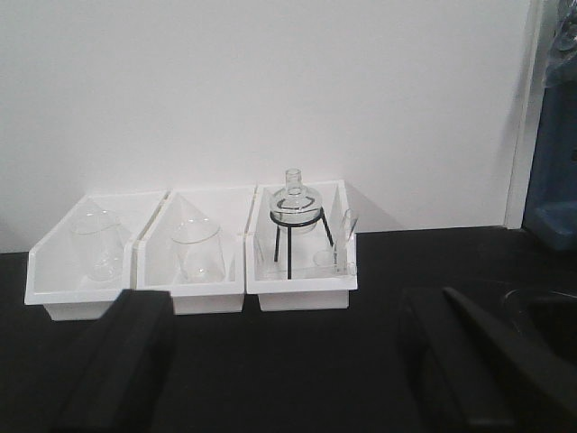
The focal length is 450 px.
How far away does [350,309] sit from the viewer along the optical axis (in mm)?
654

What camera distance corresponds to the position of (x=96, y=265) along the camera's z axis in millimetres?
774

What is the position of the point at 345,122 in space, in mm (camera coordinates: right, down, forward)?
(98, -136, 748)

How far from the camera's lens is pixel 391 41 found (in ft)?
2.26

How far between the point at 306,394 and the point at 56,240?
0.45 m

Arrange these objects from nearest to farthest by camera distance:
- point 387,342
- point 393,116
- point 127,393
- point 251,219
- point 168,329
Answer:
1. point 127,393
2. point 168,329
3. point 387,342
4. point 251,219
5. point 393,116

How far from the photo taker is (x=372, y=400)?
0.52m

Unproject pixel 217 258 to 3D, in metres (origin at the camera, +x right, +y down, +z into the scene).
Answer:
(-0.110, 0.088, 0.703)

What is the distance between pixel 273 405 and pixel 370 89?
1.606 feet

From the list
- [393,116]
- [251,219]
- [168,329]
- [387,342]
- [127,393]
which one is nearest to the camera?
[127,393]

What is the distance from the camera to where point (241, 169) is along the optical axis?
793 mm

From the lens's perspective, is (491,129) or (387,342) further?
(491,129)

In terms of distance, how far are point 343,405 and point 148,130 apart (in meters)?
0.53

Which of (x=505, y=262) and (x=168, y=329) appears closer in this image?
(x=168, y=329)

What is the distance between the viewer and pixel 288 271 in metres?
0.65

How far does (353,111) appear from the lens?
0.74 meters

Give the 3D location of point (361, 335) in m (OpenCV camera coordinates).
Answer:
(0.101, 0.180, 0.607)

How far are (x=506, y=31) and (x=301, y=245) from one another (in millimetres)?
448

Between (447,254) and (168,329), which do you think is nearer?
(168,329)

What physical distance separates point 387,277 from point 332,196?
0.17 m

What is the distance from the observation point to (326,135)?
76.0 centimetres

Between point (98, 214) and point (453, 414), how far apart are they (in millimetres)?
815

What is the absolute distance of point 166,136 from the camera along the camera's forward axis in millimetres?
768
